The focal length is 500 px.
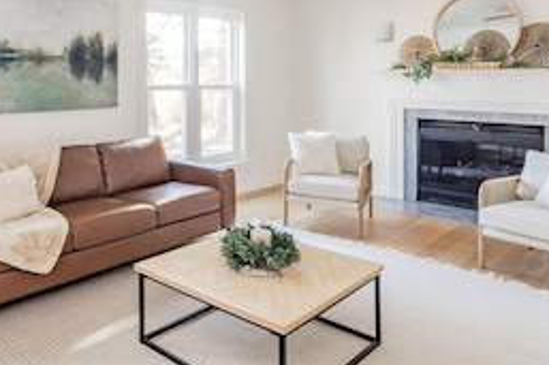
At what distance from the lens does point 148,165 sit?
398cm

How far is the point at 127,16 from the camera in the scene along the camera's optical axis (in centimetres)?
413

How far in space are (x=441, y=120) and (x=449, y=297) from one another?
2500mm

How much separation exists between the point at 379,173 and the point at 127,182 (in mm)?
3078

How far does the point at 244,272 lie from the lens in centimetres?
250

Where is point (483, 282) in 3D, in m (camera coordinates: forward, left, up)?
(3.67, -1.23, -0.59)

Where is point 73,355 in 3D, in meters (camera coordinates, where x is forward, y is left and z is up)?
(2.38, 0.99, -0.82)

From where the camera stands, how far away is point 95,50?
3.88m

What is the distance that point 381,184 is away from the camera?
232 inches

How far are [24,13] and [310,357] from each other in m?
2.99

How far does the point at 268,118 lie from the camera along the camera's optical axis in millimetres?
6078

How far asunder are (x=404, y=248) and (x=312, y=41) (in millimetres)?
2948

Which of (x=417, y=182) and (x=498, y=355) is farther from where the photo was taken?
(x=417, y=182)

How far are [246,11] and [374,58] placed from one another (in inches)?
59.7

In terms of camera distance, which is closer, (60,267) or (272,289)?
(272,289)

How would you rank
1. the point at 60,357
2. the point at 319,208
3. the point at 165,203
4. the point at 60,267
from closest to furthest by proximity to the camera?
the point at 60,357
the point at 60,267
the point at 165,203
the point at 319,208

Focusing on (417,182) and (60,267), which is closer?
(60,267)

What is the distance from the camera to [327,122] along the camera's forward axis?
6.23 meters

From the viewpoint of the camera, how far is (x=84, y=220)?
2.93 meters

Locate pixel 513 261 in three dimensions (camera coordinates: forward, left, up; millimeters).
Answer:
(4128, -1589, -501)

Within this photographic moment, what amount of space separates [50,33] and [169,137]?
173 centimetres

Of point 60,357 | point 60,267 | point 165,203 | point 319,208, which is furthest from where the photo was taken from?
point 319,208

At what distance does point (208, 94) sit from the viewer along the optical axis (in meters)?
5.31
